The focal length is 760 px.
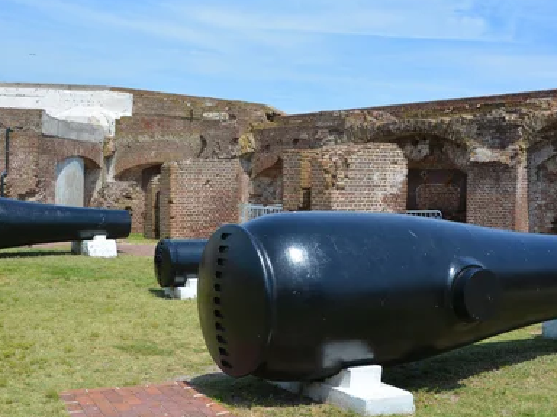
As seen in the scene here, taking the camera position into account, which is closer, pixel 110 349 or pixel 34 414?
pixel 34 414

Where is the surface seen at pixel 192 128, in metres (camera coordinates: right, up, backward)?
(-2.96, 2.76, -26.10)

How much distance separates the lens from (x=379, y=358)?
437cm

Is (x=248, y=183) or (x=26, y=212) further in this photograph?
(x=248, y=183)

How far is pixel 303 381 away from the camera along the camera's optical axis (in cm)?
449

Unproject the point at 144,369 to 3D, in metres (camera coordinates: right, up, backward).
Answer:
(-0.96, -1.15, -5.42)

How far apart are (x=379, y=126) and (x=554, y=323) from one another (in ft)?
43.4

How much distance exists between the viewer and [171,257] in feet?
28.5

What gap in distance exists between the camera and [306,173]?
599 inches

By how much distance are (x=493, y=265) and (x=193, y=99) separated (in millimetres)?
24611

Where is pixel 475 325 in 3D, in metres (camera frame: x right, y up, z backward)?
(1.18, -0.70, -4.57)

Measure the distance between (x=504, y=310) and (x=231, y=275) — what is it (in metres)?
1.82

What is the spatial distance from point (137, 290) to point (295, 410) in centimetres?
556

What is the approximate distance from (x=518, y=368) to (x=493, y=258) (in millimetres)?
1206

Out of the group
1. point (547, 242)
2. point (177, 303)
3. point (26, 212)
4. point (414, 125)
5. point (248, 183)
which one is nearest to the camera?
point (547, 242)

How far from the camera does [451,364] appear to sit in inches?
221

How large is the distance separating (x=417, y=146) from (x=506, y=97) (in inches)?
131

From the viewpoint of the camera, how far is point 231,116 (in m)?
25.7

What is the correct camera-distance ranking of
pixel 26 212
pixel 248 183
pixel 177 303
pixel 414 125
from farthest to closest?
1. pixel 248 183
2. pixel 414 125
3. pixel 26 212
4. pixel 177 303

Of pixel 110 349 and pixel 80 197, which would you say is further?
pixel 80 197

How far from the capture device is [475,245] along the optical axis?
4728mm

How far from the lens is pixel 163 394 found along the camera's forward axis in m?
4.69

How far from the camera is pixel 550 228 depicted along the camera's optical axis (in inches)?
655
